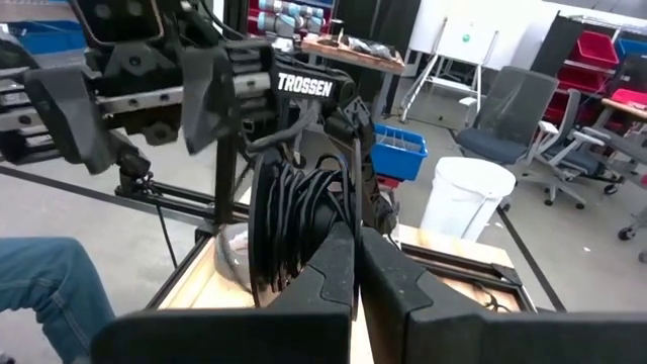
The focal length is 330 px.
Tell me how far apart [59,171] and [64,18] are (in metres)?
2.52

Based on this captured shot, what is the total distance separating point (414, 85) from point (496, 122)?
2103 millimetres

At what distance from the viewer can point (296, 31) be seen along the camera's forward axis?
244.3cm

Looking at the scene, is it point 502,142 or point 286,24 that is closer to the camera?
point 286,24

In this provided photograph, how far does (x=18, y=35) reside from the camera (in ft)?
9.37

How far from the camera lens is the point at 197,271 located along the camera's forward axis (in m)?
0.66

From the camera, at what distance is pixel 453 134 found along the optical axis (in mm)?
4474

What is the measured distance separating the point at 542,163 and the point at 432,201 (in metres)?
2.28

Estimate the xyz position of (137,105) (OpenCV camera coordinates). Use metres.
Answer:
(-0.124, -0.052, 0.216)

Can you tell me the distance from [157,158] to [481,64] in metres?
4.30

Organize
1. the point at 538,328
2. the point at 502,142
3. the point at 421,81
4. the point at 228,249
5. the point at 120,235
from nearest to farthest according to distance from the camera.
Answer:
the point at 538,328
the point at 228,249
the point at 120,235
the point at 502,142
the point at 421,81

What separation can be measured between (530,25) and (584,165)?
86.87 inches

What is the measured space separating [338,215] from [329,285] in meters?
0.05

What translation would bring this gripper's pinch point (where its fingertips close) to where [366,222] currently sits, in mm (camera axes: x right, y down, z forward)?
(81, 68, 617)

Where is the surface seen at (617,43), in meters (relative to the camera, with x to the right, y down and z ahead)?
(3.418, -1.634, 3.796)

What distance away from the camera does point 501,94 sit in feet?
9.23

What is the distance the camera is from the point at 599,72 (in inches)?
141.07

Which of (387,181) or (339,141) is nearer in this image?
(339,141)

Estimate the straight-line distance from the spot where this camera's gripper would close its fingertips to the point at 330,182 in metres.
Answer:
0.03

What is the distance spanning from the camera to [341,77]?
0.47 meters

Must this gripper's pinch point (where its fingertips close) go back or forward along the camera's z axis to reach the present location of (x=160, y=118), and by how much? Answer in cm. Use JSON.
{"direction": "forward", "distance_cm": 12.3}

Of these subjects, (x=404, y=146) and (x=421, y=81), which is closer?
(x=404, y=146)

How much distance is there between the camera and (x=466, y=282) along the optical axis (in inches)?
30.49

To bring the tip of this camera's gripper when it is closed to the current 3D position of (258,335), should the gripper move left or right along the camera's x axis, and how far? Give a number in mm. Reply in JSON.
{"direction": "left", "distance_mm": 18}

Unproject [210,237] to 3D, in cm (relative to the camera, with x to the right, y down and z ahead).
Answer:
(-26.2, 12.3, 75.0)

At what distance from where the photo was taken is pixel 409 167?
7.054 feet

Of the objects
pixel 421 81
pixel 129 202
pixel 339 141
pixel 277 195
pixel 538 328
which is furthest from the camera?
pixel 421 81
